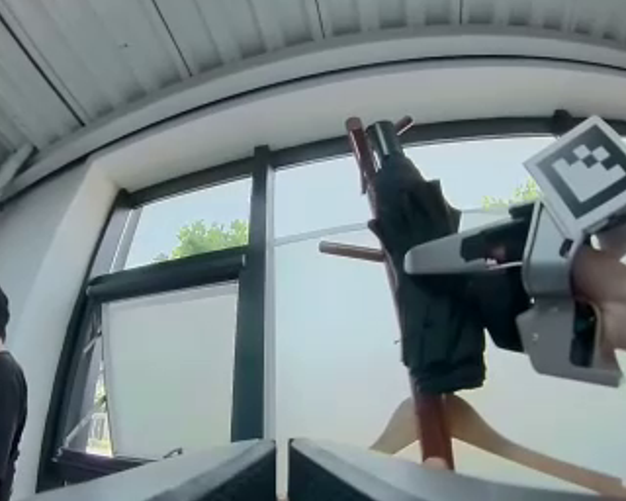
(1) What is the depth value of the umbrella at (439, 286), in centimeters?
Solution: About 24.2 cm.
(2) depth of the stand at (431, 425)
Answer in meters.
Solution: The stand at (431, 425) sits about 0.231 m away.
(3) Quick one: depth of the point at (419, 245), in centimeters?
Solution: Approximately 24.5 cm.
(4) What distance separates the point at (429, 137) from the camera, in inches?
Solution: 56.3 in or so.
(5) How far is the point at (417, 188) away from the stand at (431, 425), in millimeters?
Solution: I'd say 222 mm.
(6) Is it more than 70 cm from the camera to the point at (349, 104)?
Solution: yes
